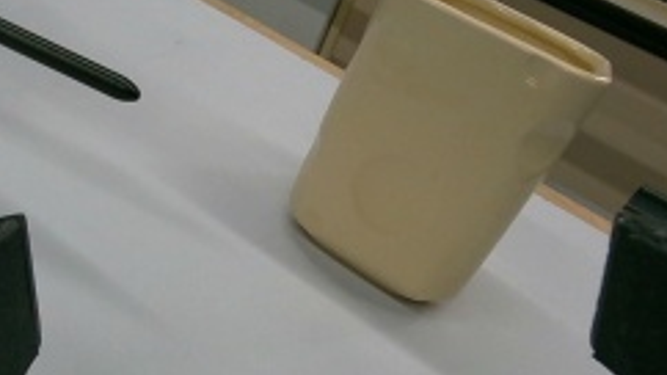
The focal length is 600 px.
Query: How wide should I open the fingers to get around the cup at x=445, y=128?
Result: 78mm
Query: Along its longest axis, how long is the cup at x=445, y=128?
Result: 130mm
Query: What's the depth to the cup at x=445, y=128?
Result: 205mm
